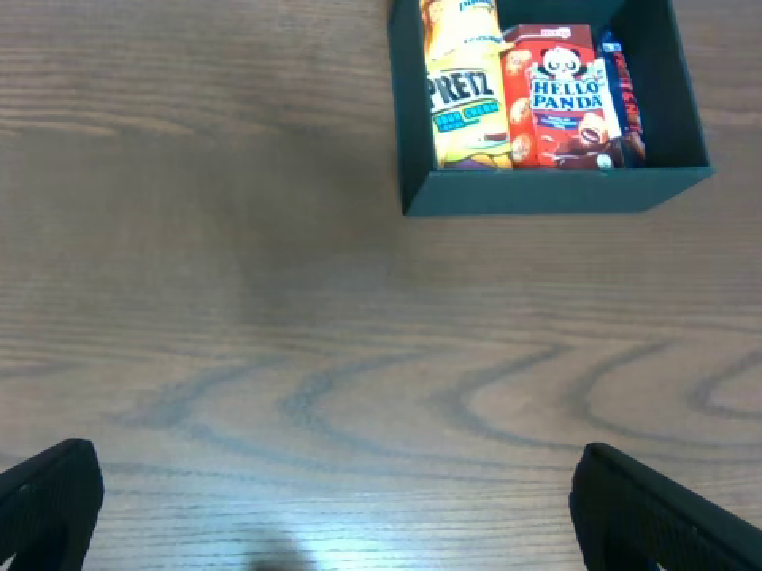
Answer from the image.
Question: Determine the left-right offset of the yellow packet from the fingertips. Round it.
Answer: Right: 10 cm.

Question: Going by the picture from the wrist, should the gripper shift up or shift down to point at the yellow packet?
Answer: Up.

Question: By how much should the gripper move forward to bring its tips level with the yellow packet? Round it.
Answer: 36 cm.

